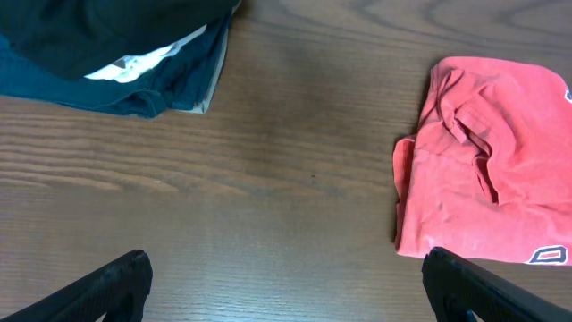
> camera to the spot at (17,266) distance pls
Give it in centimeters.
29 centimeters.
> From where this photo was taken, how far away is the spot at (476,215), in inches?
13 inches.
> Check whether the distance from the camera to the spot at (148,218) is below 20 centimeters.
No.
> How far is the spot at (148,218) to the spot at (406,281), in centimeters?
28 centimeters.
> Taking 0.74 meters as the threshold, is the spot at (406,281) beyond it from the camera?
No.
